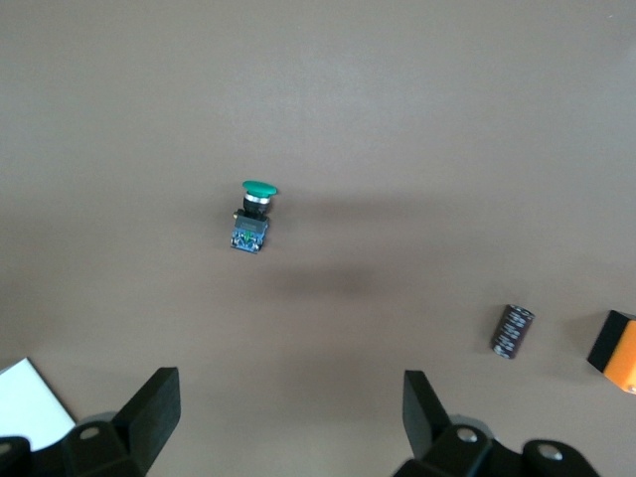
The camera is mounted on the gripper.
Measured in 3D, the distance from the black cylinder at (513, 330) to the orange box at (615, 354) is 12.6 centimetres.
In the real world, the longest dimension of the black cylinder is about 6.6 centimetres.
